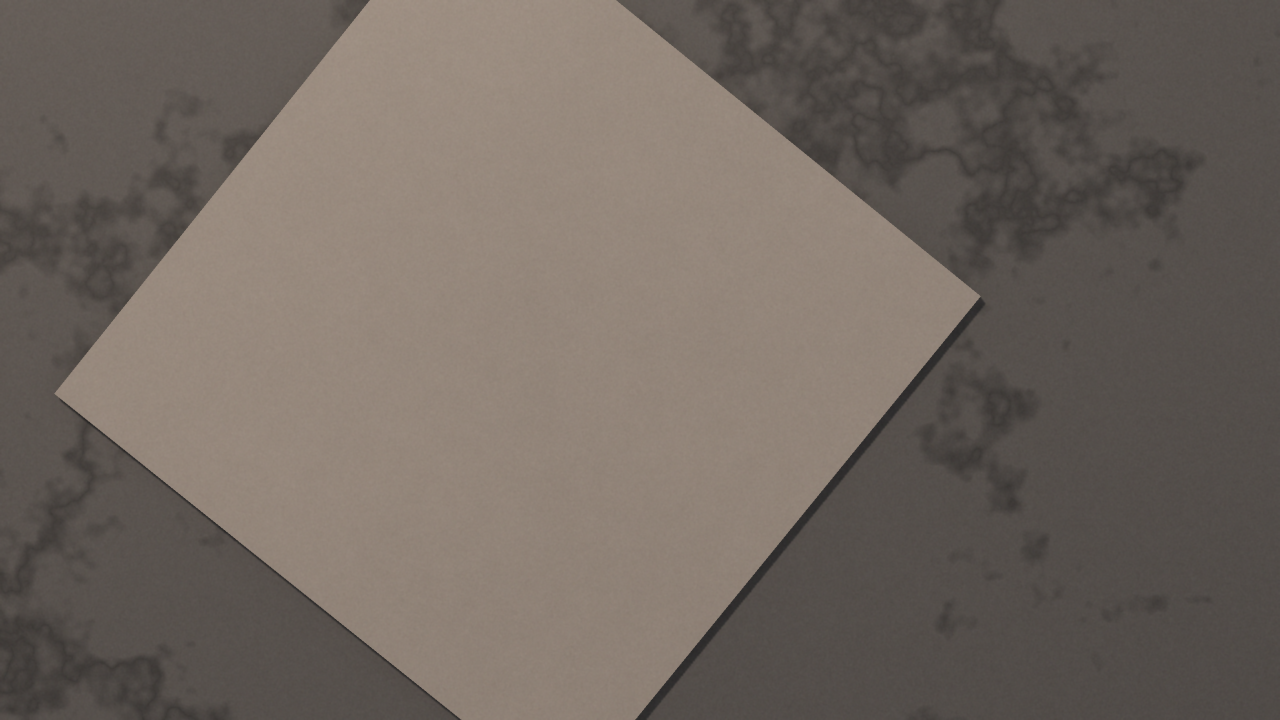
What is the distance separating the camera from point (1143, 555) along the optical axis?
2.278 ft

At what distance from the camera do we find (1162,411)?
693 mm

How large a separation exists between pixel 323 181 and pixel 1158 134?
0.454ft

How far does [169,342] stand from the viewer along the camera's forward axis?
0.689 m

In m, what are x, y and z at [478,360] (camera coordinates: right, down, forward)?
(-0.027, 0.000, 0.689)

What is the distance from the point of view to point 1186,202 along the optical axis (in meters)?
0.690

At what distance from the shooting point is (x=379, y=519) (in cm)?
69.1

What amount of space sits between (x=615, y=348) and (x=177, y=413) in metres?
0.073

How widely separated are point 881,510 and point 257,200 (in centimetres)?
11.6

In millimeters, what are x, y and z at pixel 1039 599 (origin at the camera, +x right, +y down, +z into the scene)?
(67, 40, 695)

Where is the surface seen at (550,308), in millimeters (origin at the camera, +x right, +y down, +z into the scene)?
(-15, -9, 688)

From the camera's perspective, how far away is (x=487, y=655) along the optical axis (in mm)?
692

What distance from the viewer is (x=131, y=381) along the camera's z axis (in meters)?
0.689

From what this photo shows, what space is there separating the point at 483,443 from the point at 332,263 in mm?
39

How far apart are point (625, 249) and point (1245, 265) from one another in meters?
0.103

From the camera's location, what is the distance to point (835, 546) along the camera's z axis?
69.4 centimetres

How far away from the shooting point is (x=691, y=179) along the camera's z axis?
687 millimetres

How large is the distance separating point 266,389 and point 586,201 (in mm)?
61
